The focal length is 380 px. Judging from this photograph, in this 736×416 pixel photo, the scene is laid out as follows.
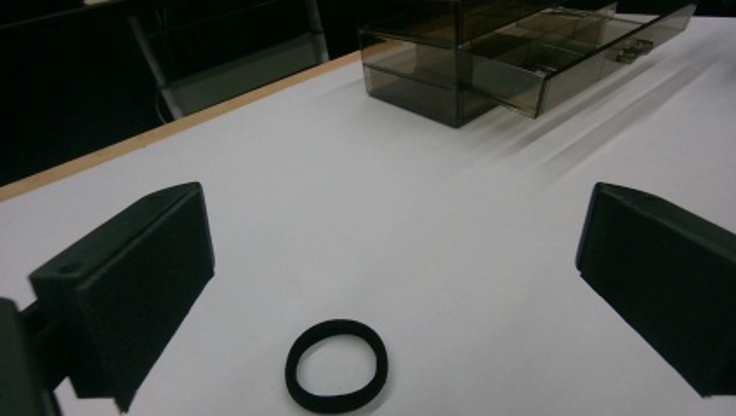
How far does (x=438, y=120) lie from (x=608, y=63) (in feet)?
0.454

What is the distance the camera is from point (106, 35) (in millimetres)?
1459

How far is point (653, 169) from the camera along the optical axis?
0.254 metres

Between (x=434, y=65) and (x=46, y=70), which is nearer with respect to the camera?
(x=434, y=65)

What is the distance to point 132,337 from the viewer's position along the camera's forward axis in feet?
0.202

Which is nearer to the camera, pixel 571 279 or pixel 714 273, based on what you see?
pixel 714 273

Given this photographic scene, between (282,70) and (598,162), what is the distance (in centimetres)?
156.9

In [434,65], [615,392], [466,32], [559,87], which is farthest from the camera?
[434,65]

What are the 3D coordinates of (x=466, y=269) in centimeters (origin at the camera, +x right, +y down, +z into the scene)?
(5.4, 3.4, 20.8)

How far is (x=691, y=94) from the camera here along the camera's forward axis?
1.071 ft

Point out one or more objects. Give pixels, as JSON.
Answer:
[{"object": "ring", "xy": [335, 364]}]

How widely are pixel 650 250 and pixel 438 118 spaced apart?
28.6 cm

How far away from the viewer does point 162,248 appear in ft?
0.227

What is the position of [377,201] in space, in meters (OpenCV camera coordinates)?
(0.007, -0.005, 0.267)

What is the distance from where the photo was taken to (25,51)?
136.9 centimetres

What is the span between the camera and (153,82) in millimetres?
1558

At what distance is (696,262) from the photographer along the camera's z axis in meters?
0.064

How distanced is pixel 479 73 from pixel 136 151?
354mm
